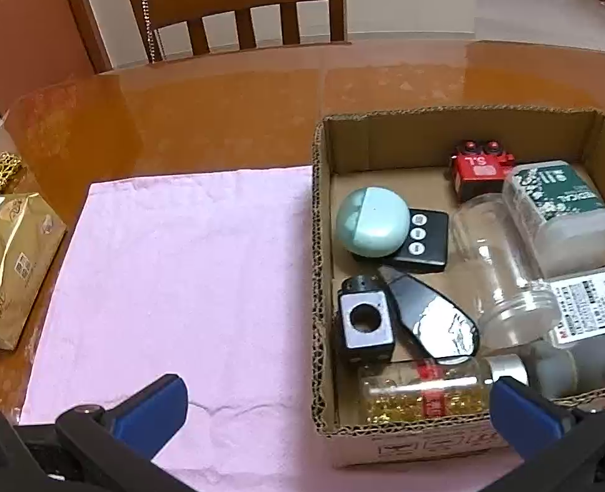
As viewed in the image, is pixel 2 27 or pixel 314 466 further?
pixel 2 27

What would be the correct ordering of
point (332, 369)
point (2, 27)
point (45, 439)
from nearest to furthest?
1. point (45, 439)
2. point (332, 369)
3. point (2, 27)

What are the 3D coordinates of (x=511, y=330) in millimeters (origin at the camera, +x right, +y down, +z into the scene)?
(116, 46, 238)

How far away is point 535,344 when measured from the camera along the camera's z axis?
235 millimetres

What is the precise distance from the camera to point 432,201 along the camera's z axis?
36.6 centimetres

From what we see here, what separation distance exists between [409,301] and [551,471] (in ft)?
0.74

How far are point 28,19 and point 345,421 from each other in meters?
1.94

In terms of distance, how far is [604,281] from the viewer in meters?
0.28

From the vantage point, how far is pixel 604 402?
190 mm

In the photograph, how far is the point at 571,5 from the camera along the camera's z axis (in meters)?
2.41

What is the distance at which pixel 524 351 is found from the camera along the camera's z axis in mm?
236

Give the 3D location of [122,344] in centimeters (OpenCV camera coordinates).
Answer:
(-13.6, 7.2, 32.7)

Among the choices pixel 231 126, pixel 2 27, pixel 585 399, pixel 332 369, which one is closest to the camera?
pixel 585 399

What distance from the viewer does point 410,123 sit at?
359mm

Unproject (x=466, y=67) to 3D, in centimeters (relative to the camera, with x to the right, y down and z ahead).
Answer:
(19.6, -22.0, 51.4)

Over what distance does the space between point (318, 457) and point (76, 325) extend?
0.719 ft

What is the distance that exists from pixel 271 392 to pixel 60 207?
0.30 m

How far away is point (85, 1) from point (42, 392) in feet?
6.85

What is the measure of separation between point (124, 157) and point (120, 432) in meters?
0.42

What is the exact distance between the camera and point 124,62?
2.13 meters

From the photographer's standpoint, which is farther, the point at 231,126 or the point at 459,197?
the point at 231,126

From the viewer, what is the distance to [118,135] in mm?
500
